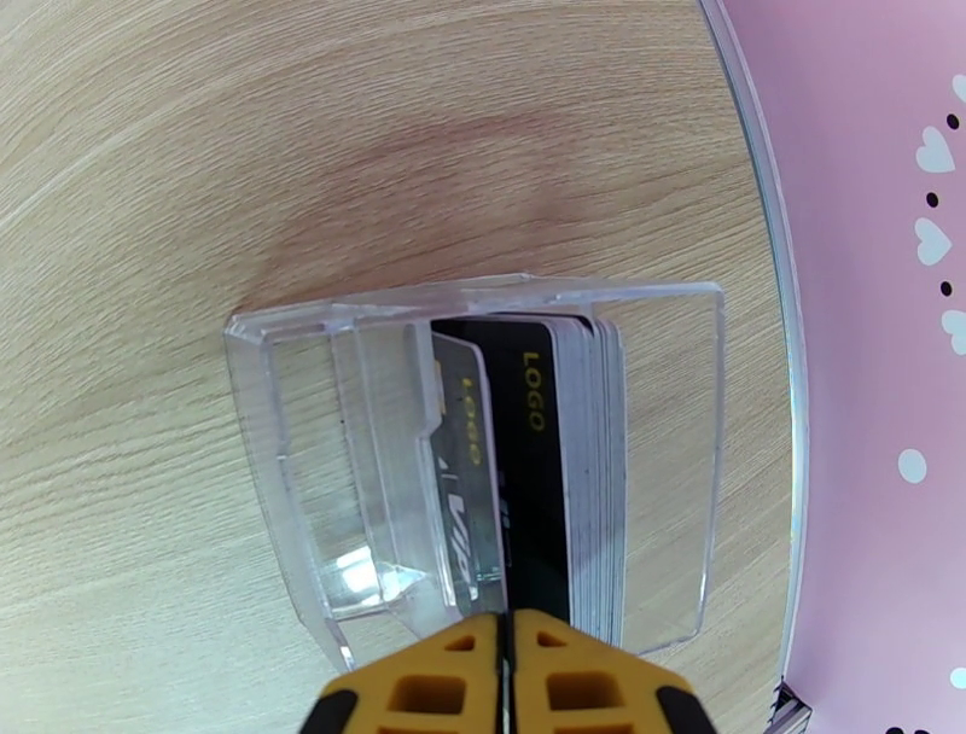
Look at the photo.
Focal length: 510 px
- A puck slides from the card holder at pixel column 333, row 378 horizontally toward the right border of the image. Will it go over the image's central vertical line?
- Yes.
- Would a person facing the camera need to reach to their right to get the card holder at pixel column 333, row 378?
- Yes.
